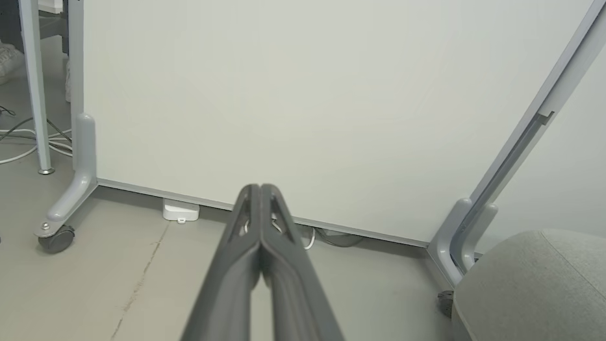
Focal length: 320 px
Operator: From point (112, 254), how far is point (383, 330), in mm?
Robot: approximately 632mm
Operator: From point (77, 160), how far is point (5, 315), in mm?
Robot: approximately 351mm
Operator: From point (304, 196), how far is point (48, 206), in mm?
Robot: approximately 647mm
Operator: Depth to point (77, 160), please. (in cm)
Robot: approximately 69.7cm
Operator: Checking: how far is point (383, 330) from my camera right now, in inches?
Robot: approximately 28.7in
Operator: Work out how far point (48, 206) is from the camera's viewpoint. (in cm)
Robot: approximately 72.0cm
